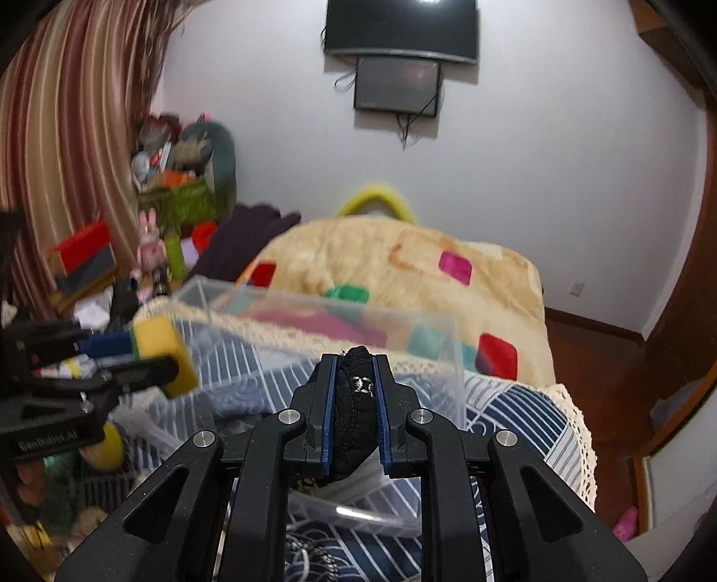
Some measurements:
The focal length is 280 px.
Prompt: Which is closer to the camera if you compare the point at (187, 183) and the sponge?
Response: sponge

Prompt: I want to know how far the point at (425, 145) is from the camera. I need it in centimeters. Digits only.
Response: 115.6

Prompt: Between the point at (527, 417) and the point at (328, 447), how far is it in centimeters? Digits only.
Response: 19.9

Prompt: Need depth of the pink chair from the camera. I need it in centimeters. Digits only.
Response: Not visible.

